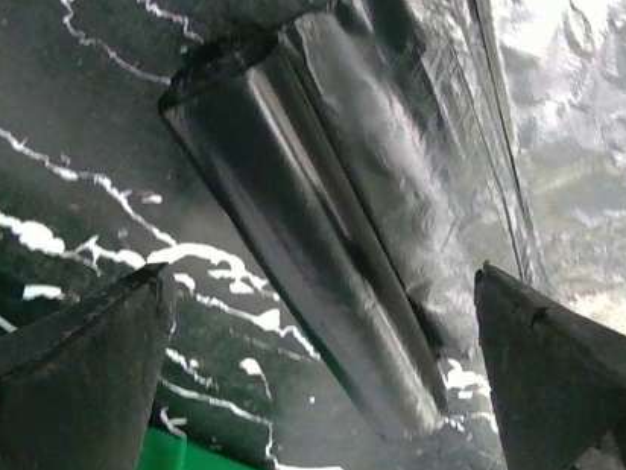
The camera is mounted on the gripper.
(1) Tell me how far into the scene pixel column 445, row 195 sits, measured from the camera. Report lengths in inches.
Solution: 6.4
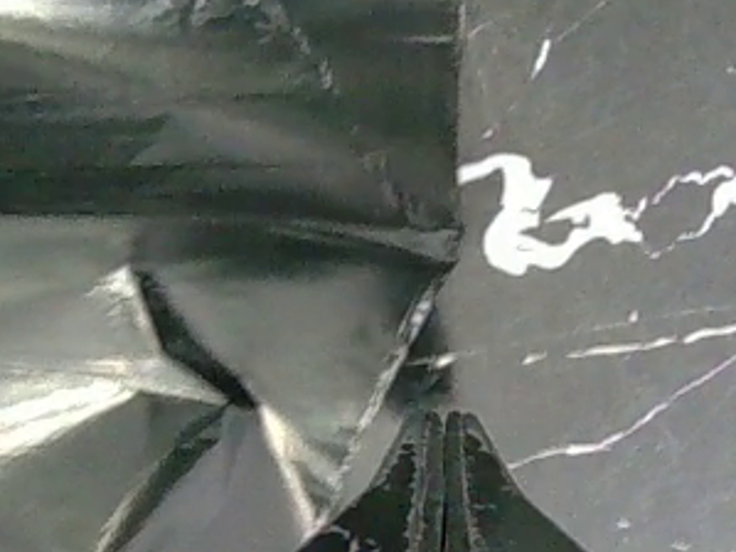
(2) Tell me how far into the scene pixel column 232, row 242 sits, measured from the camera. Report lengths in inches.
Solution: 5.0
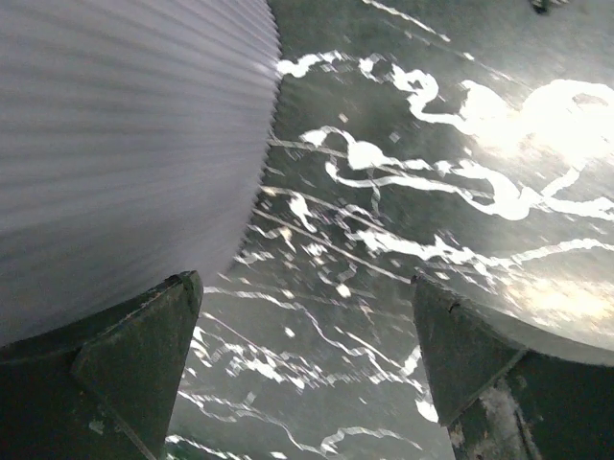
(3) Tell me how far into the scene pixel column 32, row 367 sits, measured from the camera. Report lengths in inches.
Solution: 2.4
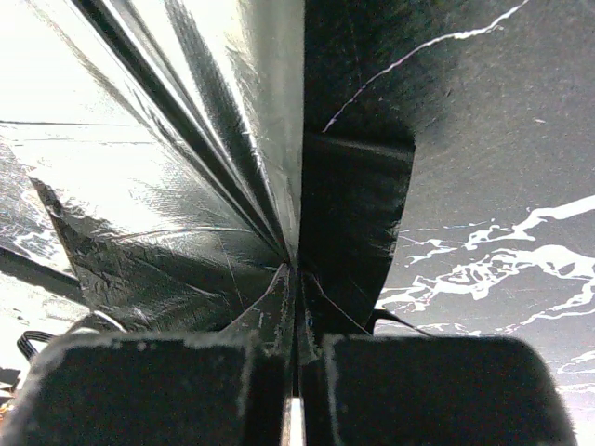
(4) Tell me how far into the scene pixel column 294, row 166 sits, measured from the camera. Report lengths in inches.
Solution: 3.9
